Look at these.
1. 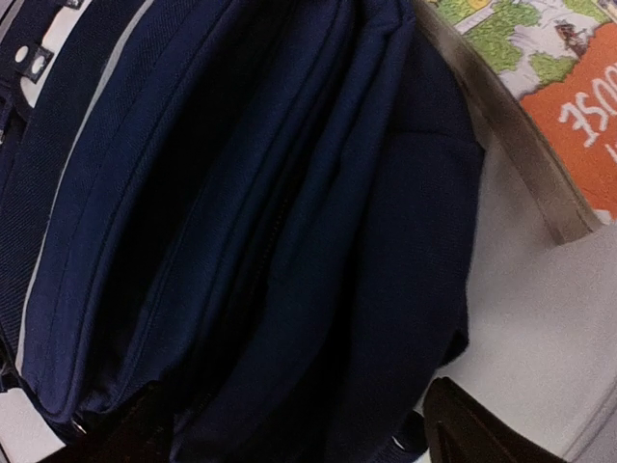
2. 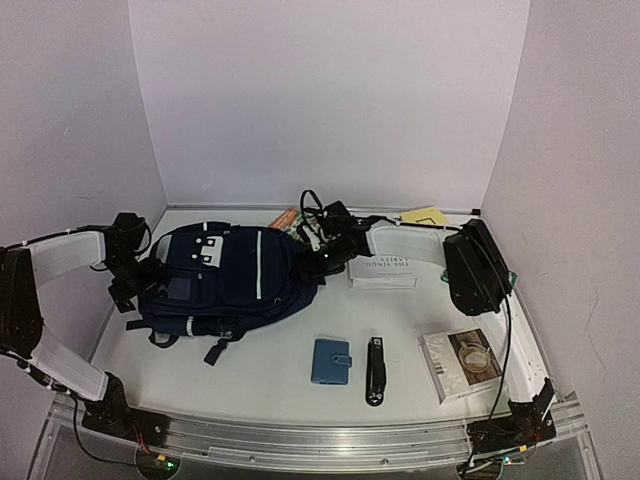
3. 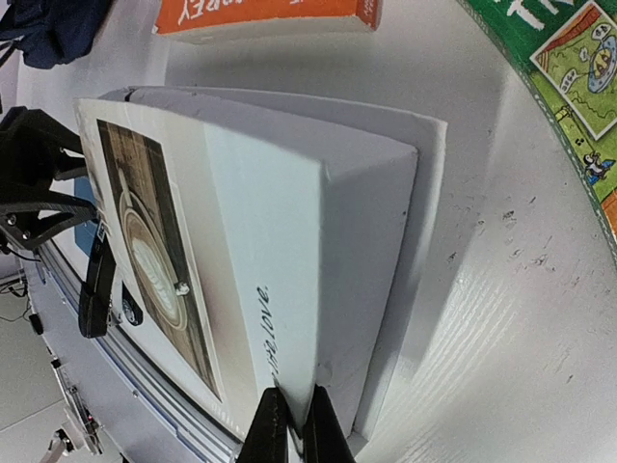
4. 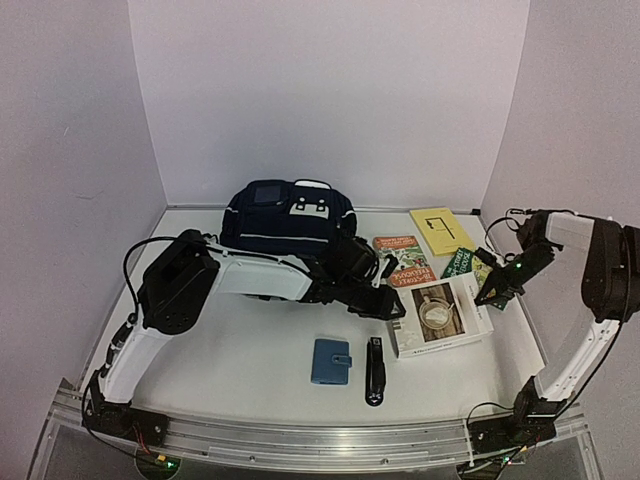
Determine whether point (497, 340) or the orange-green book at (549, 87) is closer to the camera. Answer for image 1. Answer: the orange-green book at (549, 87)
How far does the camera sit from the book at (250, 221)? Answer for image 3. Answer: about 0.070 m
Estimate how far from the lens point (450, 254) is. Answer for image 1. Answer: about 0.098 m
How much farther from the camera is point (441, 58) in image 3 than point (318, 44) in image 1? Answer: 0.027 m
